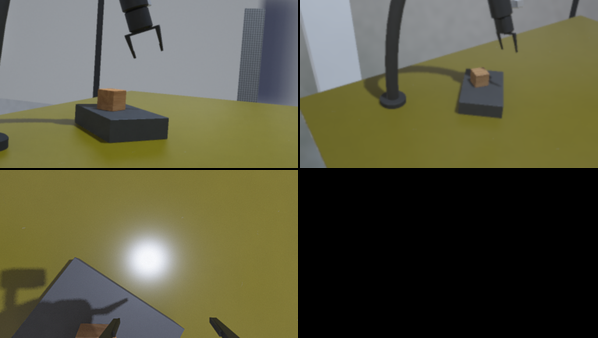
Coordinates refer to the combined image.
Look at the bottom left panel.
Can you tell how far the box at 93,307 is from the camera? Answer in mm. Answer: about 242 mm
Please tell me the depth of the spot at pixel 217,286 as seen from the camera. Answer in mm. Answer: about 365 mm
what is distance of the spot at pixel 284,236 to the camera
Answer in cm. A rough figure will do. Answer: about 44 cm
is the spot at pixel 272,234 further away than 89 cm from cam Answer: no
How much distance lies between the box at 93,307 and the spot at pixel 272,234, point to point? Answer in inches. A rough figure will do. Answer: about 19 in
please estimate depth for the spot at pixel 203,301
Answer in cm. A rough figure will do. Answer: about 35 cm
